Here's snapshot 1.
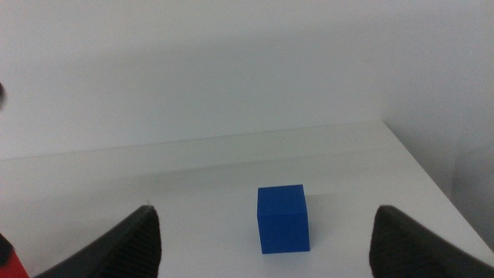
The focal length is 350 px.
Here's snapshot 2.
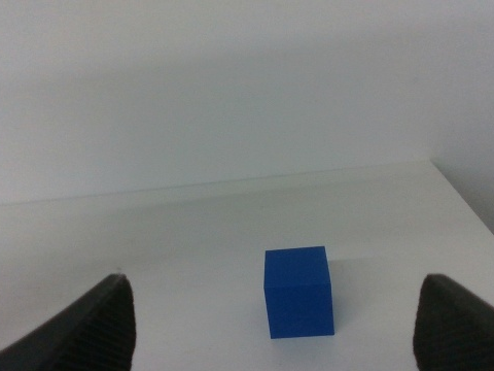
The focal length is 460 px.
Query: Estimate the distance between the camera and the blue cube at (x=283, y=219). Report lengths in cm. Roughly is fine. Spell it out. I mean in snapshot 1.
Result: Thirty-four centimetres.
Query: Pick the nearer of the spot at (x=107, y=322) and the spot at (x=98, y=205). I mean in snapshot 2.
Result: The spot at (x=107, y=322).
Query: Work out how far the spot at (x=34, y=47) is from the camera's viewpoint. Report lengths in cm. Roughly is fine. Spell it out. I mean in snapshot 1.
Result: Sixty-one centimetres.
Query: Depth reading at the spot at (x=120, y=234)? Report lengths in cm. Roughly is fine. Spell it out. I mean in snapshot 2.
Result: Fifty-six centimetres.
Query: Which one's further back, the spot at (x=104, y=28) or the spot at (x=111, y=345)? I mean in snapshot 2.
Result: The spot at (x=104, y=28).
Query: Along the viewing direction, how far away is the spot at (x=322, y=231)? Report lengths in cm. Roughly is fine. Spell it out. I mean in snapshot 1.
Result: Thirty-nine centimetres.
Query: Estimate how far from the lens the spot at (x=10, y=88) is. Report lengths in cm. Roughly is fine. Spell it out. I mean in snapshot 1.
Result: Sixty-four centimetres.
